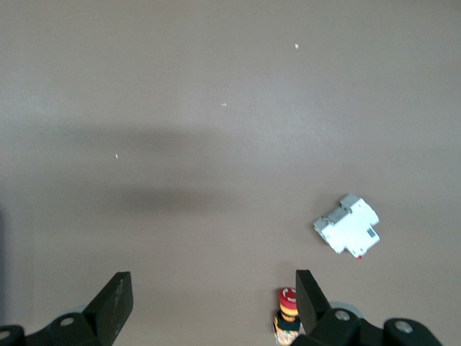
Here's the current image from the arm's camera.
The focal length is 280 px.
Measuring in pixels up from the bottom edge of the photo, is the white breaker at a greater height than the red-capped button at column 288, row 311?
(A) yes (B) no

A

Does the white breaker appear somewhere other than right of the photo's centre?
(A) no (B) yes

A

